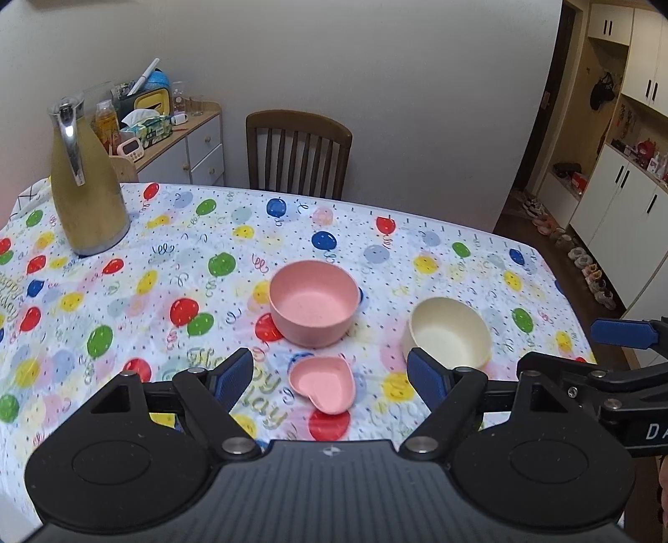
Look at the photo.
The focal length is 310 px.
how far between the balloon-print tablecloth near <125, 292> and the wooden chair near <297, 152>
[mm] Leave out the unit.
960
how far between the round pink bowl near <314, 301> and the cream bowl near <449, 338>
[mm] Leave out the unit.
195
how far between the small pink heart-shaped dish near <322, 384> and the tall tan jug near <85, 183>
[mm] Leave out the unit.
478
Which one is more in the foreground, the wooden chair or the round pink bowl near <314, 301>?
round pink bowl
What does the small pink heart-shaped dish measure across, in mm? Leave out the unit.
72
